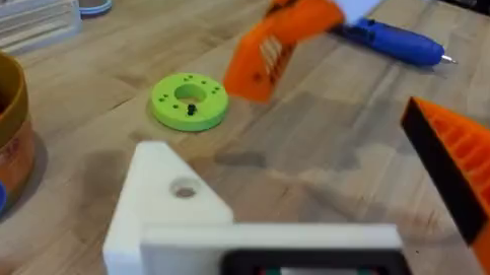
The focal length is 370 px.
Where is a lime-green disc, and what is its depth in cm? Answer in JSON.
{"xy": [176, 102], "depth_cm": 41.2}
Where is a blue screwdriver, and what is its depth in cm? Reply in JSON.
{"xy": [403, 45], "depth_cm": 56.2}
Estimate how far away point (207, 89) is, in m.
0.438
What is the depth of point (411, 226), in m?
0.343
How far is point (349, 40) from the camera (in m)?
0.624
